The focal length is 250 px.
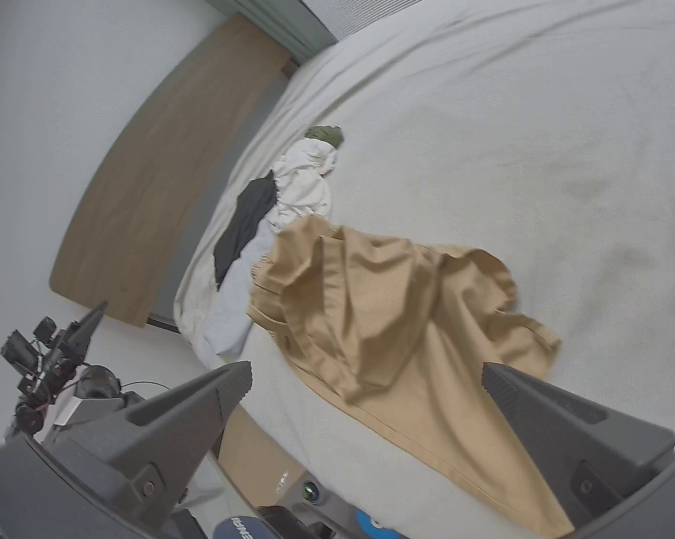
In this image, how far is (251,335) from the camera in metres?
0.486

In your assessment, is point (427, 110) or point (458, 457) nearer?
point (458, 457)

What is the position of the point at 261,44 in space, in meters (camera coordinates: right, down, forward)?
(-0.435, -1.150, 0.968)

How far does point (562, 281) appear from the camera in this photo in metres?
0.176

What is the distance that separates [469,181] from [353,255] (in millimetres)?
182

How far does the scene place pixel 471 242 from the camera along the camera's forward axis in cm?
25.5

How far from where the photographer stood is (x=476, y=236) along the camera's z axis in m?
0.253

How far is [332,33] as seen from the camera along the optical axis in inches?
38.08

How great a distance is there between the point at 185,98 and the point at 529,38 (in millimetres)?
1181

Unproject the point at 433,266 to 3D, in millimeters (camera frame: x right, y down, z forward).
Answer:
(95, -2, 235)

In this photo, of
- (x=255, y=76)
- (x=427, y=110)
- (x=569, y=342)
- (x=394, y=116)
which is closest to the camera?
(x=569, y=342)

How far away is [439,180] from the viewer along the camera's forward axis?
30.9 cm

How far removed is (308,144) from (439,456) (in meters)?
0.603

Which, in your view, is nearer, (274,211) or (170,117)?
(274,211)

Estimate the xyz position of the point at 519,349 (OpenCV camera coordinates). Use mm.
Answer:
(164, 78, 188)

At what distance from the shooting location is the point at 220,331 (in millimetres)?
516

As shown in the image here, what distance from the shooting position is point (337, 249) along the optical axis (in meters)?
0.278

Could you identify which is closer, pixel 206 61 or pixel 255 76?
pixel 206 61

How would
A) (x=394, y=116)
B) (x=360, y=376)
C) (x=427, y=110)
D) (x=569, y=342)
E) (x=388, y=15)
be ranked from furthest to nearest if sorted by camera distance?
1. (x=388, y=15)
2. (x=394, y=116)
3. (x=427, y=110)
4. (x=360, y=376)
5. (x=569, y=342)

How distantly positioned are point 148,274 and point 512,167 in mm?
1092

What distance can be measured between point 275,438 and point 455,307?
0.351 metres

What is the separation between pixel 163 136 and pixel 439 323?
1.118 m

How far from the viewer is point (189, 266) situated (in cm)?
83.4
